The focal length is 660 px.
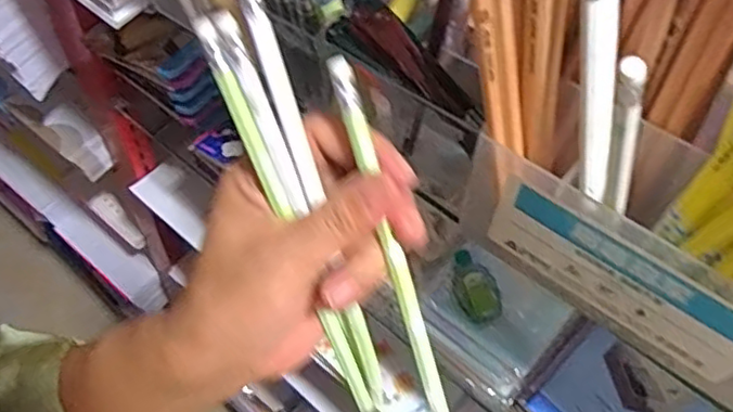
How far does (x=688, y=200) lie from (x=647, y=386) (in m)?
0.269

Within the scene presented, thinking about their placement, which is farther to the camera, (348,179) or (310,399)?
(310,399)

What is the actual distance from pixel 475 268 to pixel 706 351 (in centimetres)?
20.4

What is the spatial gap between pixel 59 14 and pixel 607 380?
584mm

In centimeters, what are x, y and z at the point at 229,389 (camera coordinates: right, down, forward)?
(-6.2, 8.4, 29.6)

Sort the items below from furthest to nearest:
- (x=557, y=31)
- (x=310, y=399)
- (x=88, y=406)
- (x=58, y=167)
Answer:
(x=58, y=167)
(x=310, y=399)
(x=88, y=406)
(x=557, y=31)

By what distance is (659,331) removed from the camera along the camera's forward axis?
32.1 centimetres

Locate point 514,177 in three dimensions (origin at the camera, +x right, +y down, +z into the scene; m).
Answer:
(0.068, -0.013, 0.314)

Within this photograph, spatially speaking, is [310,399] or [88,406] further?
[310,399]

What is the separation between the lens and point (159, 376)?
0.282m

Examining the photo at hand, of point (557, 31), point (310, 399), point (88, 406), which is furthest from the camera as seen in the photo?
point (310, 399)

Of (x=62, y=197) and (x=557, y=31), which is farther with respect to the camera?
(x=62, y=197)

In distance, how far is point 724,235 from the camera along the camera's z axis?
0.259 meters

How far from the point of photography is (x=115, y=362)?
0.292m

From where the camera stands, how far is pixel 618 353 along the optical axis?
1.655 ft

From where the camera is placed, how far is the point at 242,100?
0.245 meters

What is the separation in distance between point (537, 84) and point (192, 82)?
365mm

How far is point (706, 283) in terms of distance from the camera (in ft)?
0.920

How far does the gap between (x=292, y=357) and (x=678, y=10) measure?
199 mm

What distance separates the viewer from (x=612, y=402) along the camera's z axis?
49.3 cm

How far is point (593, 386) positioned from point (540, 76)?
299 mm

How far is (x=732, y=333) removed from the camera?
288 millimetres

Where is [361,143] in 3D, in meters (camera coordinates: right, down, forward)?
(-0.002, -0.023, 0.246)
